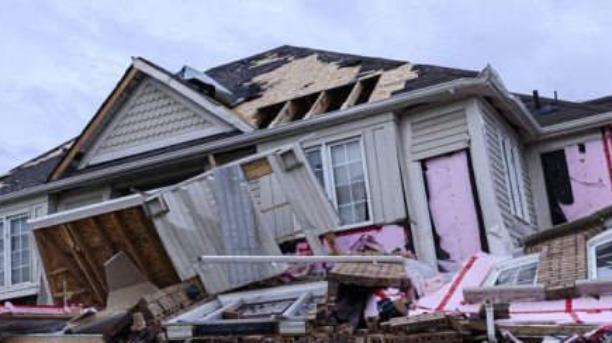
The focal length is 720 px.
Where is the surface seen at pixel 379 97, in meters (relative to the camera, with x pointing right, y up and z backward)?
(1.35, 1.36, -13.46)

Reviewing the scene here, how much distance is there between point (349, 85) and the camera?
48.7ft

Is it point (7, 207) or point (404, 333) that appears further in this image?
point (7, 207)

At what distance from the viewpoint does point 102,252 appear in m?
13.1

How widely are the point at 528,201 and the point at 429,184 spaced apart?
312 centimetres

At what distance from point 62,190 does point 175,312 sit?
22.7 feet

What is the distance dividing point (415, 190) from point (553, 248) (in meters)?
3.52

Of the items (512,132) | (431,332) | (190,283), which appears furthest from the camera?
(512,132)

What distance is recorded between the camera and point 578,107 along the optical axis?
1604 cm

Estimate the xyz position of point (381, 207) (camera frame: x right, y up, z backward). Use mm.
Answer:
(1362, -648, -12920)

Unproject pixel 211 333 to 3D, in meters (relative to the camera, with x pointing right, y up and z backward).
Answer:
(-1.18, -2.03, -8.87)

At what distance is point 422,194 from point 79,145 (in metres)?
8.51

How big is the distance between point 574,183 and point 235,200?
7365mm

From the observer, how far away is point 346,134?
44.6 ft

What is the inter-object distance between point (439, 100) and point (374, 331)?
234 inches

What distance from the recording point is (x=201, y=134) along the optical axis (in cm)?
1563

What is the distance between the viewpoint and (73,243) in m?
12.9

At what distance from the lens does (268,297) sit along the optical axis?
11.4 m

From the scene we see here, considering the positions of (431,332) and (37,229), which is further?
(37,229)

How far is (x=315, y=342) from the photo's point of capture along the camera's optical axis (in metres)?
7.87

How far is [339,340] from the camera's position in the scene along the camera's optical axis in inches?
305

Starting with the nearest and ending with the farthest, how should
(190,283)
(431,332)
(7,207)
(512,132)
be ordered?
(431,332) < (190,283) < (512,132) < (7,207)

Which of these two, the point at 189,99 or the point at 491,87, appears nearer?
the point at 491,87
